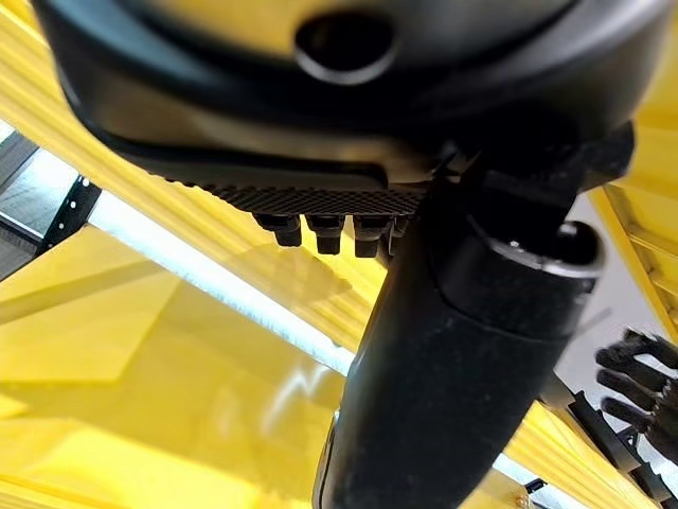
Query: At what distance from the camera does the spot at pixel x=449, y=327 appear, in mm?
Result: Approx. 63 millimetres
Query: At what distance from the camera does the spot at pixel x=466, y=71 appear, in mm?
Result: Approx. 46 millimetres
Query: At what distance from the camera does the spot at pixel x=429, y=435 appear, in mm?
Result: Approx. 71 millimetres
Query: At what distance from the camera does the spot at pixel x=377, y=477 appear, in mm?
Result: Approx. 78 millimetres
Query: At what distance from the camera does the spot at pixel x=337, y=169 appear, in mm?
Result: Approx. 62 millimetres
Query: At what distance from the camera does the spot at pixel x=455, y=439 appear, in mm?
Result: Approx. 70 millimetres
